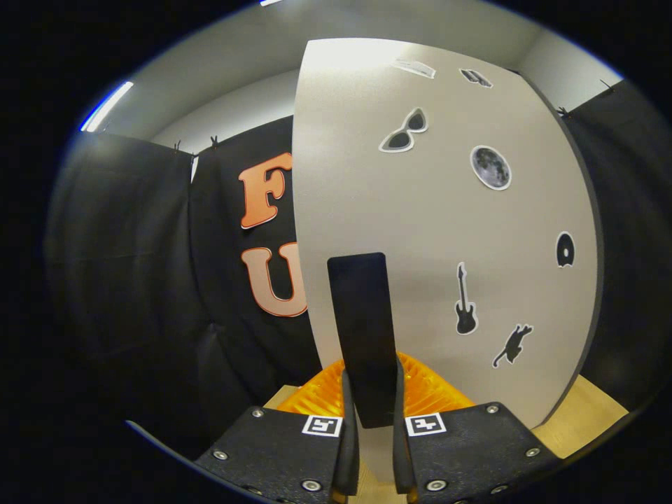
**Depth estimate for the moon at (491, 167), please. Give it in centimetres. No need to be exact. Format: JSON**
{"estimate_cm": 15}

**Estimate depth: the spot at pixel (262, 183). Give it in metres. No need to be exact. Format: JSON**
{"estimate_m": 0.82}

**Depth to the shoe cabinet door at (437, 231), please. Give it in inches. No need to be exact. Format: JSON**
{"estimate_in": 6}

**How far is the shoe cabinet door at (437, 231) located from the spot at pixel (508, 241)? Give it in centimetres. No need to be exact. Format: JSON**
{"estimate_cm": 6}

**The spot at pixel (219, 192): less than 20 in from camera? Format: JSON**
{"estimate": false}

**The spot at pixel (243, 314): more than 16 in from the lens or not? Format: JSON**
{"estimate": true}

